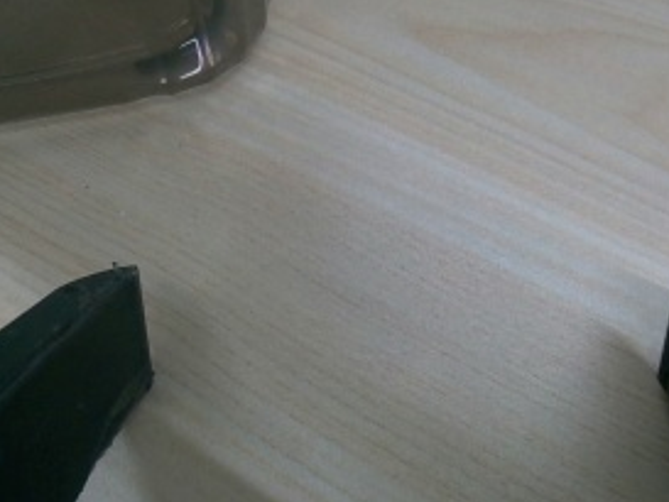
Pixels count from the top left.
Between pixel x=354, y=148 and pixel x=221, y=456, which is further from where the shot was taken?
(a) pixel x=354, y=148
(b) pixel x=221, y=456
a
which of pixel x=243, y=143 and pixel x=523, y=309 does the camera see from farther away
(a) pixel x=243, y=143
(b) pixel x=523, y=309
a
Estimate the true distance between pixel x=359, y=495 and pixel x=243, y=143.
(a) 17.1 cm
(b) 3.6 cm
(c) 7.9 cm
c
